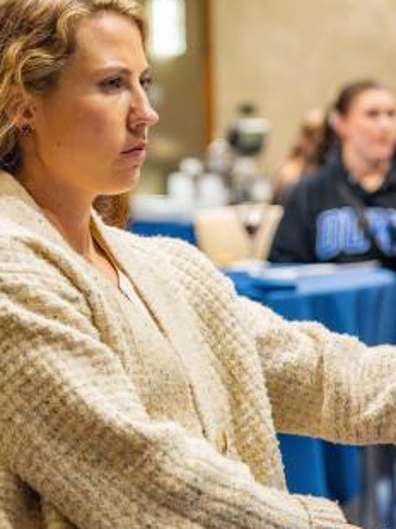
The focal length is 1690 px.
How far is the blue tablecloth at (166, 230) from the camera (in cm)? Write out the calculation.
Edge pixels: (129, 222), (196, 234)
True size ≈ 26.9 cm
Size in pixels = √((196 − 129)² + (234 − 222)²) = 68 px
Depth = focal length × true size / size in pixels = 1690 × 26.9 / 68 = 668.5 cm
